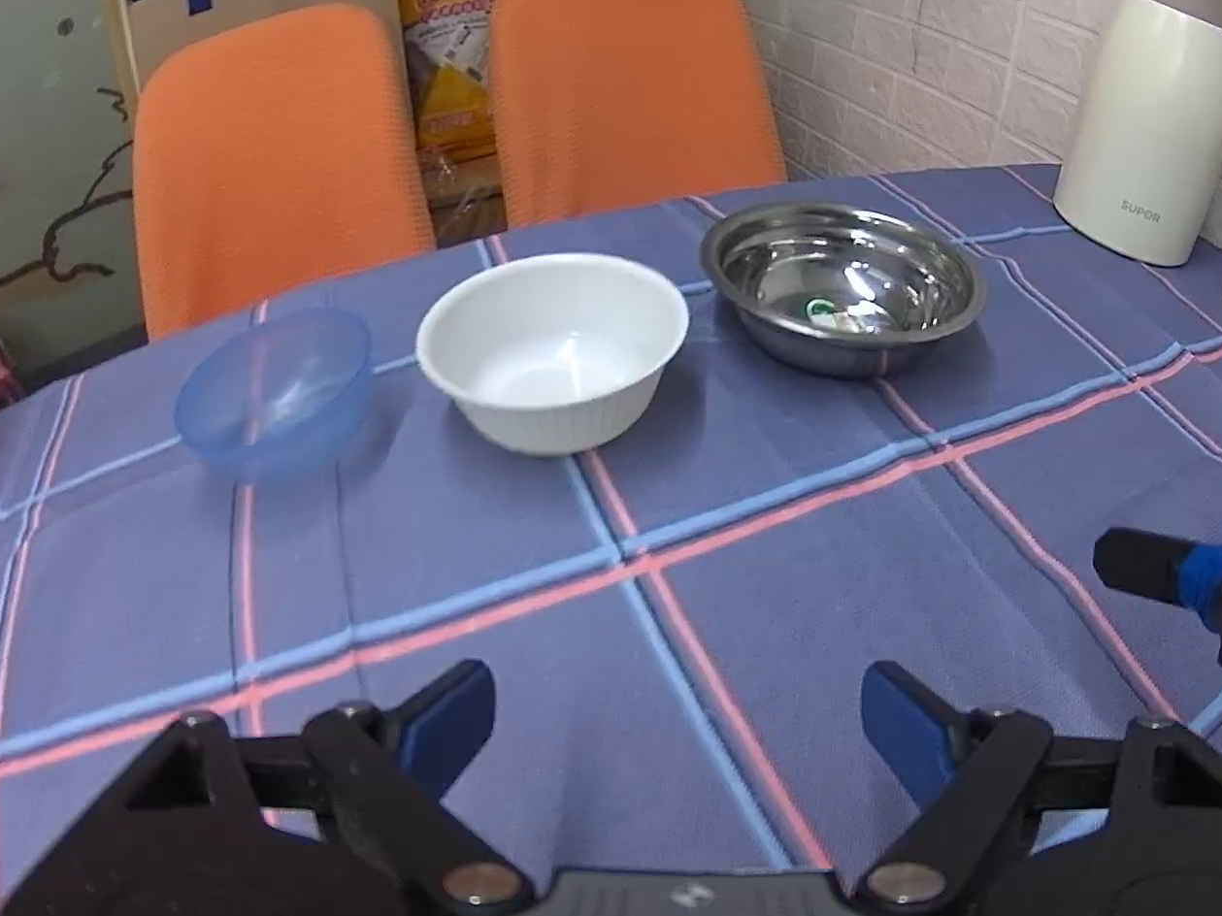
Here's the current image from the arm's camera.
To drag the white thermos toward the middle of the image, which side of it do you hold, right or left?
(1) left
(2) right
1
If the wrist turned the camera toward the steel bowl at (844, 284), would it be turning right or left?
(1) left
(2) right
2
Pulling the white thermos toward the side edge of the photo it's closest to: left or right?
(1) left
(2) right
2
